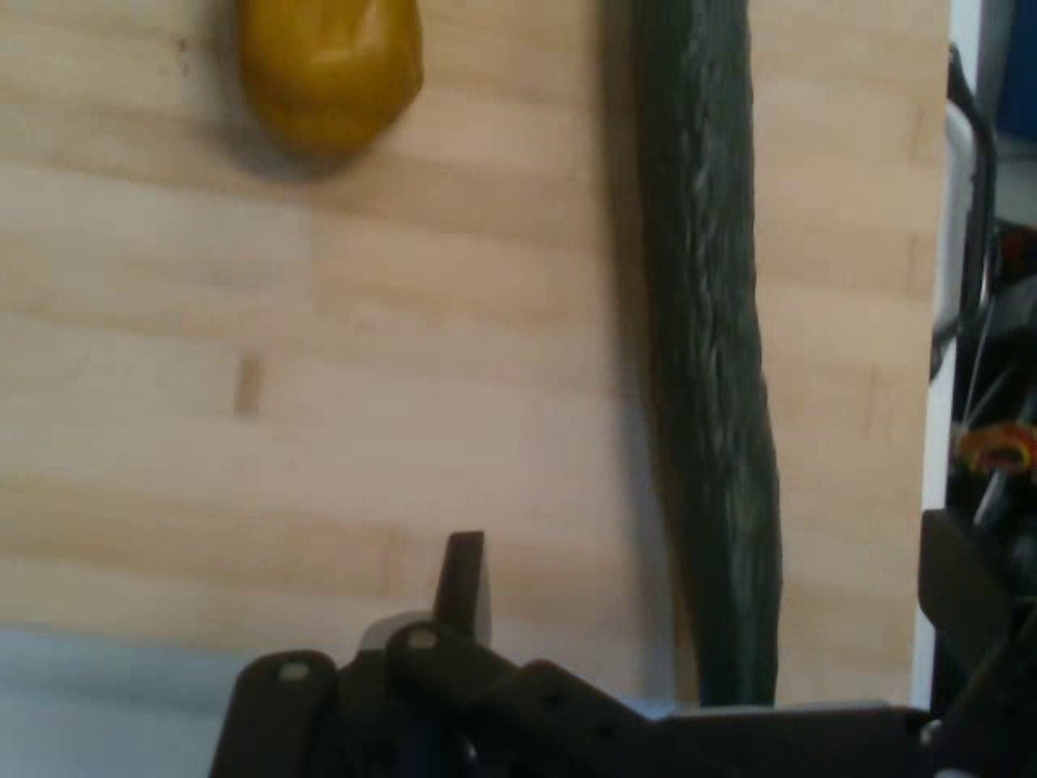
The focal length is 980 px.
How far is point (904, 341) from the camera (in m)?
0.34
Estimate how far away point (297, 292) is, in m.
0.32
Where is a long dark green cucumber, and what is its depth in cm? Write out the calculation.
Pixel: (718, 469)
Edge pixels: (654, 354), (761, 348)
Size in the image = sqrt((761 - 654)^2 + (354 - 348)^2) = 107 px
True size: about 3.2 cm
Distance = focal length * true size / size in the image = 980 * 3.2 / 107 = 29.3 cm
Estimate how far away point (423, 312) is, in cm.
32.1
